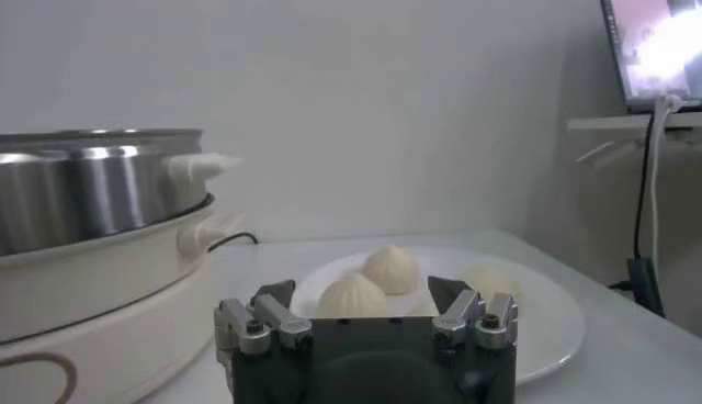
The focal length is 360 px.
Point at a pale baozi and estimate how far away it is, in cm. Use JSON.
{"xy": [391, 268], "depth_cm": 47.4}
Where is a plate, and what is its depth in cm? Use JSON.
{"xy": [552, 320], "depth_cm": 37.7}
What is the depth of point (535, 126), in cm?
74.2
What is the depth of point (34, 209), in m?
0.23
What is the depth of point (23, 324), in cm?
23.6
